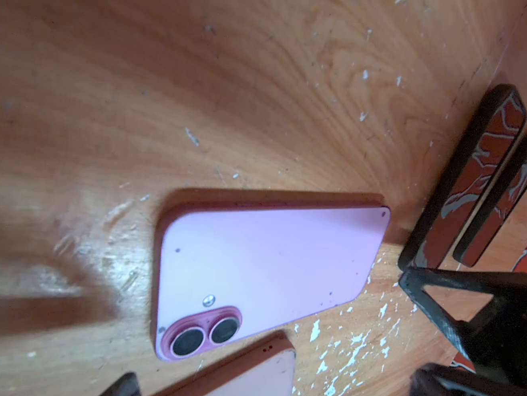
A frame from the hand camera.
- A puck slides from the dark rectangle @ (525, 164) horizontally toward the right border of the image. Will it go over the image's central vertical line?
Options: no | yes
- no
- The dark rectangle would end up on which side, left or right, if the picture were turned through 180°?
Options: right | left
- left
